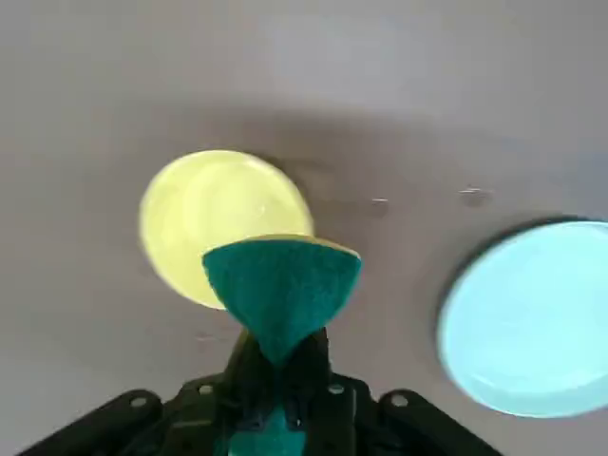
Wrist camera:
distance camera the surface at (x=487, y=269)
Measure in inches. Approximately 11.6in
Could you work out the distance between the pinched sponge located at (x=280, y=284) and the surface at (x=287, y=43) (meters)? Approximately 0.194m
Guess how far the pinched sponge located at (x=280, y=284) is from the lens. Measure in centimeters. Approximately 12.6cm
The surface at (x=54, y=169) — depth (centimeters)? Approximately 29.5cm
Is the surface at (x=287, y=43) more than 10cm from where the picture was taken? Yes
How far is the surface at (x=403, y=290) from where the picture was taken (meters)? Approximately 0.310m
